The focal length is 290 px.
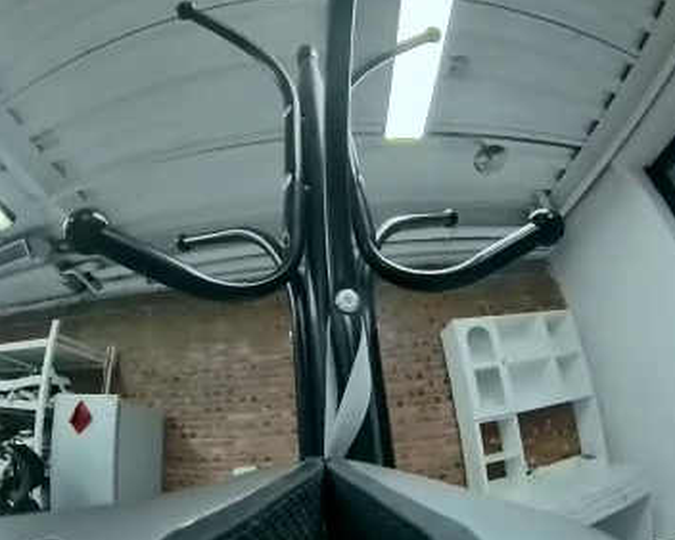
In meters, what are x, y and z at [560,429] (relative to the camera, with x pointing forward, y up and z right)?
(1.656, -1.125, 1.699)

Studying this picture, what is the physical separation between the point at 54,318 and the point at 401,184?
3489 millimetres

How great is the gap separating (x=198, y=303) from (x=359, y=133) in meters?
1.77

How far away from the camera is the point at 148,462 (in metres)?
1.41

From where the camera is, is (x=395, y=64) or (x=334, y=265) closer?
(x=334, y=265)

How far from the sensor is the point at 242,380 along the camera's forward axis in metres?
1.93

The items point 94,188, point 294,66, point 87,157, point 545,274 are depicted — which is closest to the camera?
point 294,66

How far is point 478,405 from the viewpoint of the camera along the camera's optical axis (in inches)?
59.74

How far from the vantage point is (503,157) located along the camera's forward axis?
1.44m

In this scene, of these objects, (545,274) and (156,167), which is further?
(545,274)

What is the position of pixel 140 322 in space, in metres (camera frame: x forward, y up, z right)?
(2.164, -0.407, -1.691)

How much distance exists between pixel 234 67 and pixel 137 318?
207.8cm

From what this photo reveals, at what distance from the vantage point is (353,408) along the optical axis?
0.413 ft

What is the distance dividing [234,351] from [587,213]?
296.5 cm

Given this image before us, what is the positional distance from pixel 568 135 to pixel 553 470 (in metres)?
2.34

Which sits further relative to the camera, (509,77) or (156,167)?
(156,167)

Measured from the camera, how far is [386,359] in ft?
6.53

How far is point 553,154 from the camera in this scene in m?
1.88

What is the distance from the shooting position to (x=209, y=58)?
1238mm

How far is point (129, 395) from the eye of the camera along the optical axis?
72.30 inches

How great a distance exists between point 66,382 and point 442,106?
309.7cm

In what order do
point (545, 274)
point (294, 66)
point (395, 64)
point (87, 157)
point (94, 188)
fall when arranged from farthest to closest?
point (545, 274), point (94, 188), point (87, 157), point (294, 66), point (395, 64)

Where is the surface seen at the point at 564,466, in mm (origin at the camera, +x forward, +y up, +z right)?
(1436, -1294, 1621)
